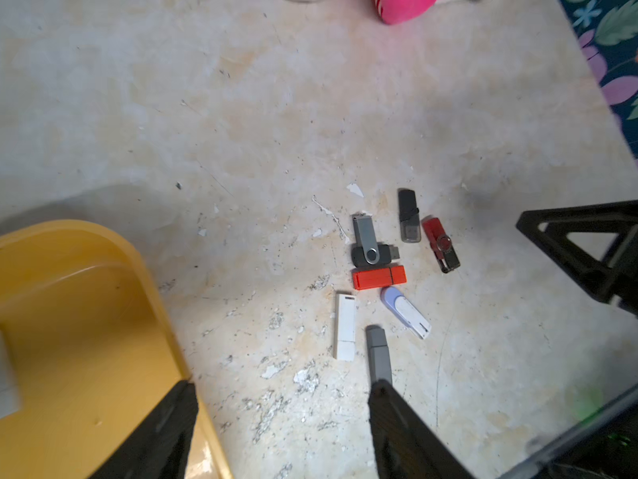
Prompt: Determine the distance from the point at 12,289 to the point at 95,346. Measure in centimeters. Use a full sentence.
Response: A string stretched from the point at 12,289 to the point at 95,346 would measure 6.9 centimeters.

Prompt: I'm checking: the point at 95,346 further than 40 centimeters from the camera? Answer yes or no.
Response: no

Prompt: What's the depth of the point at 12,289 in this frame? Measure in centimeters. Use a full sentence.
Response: The point at 12,289 has a depth from the camera of 17.0 centimeters.

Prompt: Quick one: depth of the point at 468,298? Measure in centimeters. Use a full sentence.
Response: Measured from the camera, the point at 468,298 is 31.1 centimeters away.

